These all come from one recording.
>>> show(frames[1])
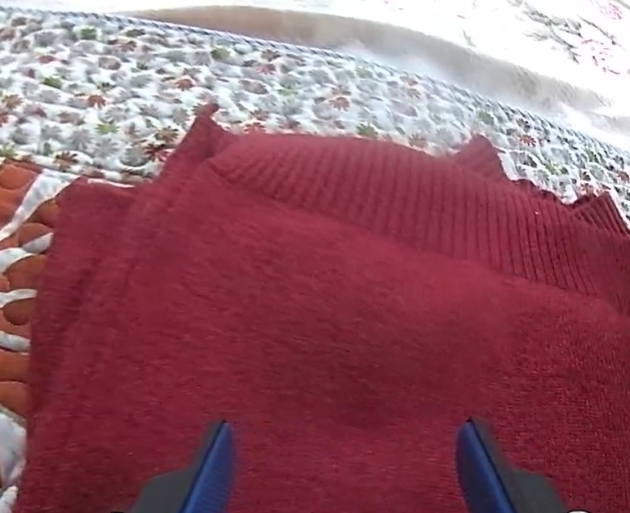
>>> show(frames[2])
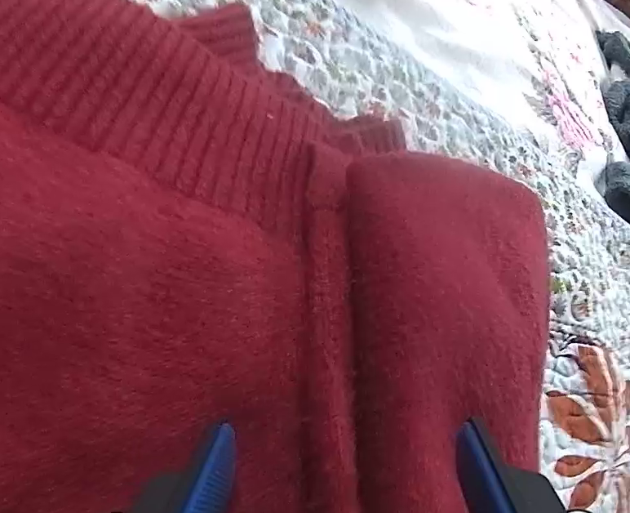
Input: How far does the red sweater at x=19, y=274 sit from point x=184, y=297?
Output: 0.049 metres
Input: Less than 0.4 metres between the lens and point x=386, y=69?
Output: yes
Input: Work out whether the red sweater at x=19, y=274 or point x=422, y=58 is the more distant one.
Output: point x=422, y=58
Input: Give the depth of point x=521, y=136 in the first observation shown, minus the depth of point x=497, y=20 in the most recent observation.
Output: -0.115 metres
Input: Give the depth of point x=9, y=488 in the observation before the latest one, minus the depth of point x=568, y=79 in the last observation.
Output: -0.434 metres
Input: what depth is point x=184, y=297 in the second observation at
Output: 0.142 metres
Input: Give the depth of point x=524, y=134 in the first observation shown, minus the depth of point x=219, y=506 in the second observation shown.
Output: 0.255 metres
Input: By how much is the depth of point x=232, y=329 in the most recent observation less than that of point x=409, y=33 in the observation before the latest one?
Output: 0.224 metres
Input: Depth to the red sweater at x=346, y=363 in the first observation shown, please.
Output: 0.185 metres
